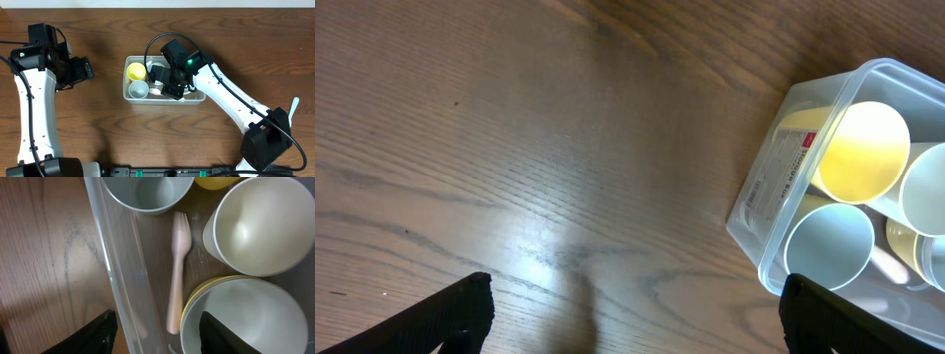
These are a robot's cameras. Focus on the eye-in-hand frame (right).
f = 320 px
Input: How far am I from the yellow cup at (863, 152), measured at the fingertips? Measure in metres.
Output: 0.250 metres.
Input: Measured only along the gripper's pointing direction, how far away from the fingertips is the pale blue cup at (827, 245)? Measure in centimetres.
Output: 15.6 centimetres.
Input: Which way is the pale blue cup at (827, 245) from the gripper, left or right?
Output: Right.
